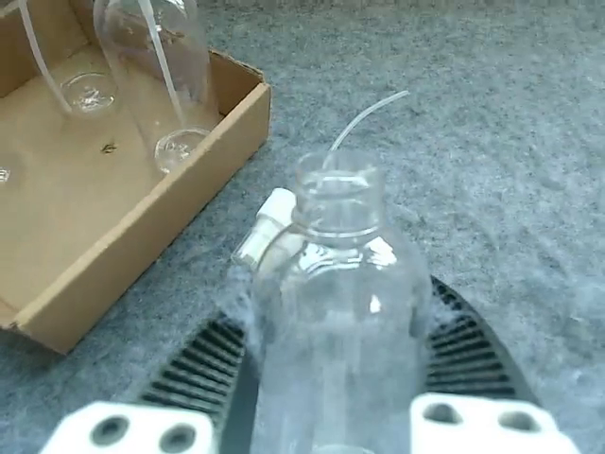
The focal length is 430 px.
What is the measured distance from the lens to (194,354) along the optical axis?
0.098 m

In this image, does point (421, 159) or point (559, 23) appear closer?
point (421, 159)

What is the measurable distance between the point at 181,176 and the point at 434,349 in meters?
0.129

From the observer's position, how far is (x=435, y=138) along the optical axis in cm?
26.1

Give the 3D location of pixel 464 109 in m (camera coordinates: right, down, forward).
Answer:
(0.104, -0.075, 0.275)

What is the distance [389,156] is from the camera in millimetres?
252

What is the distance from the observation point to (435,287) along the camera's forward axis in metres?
0.109

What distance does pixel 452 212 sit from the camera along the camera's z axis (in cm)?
23.4

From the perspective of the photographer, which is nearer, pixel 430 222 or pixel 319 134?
pixel 430 222

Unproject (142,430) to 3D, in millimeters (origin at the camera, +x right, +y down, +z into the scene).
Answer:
(-28, 36, 75)

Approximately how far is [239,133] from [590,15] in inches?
12.29

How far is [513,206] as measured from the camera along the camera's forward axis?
23.8 centimetres

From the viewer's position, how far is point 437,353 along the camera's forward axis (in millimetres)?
96

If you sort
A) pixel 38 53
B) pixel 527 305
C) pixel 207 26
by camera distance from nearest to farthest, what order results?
1. pixel 527 305
2. pixel 38 53
3. pixel 207 26

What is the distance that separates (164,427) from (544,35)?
14.34 inches

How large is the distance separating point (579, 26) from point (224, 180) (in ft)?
0.993

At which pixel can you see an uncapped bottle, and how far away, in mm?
(330, 285), 91 mm

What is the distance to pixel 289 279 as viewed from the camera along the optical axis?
3.67 inches
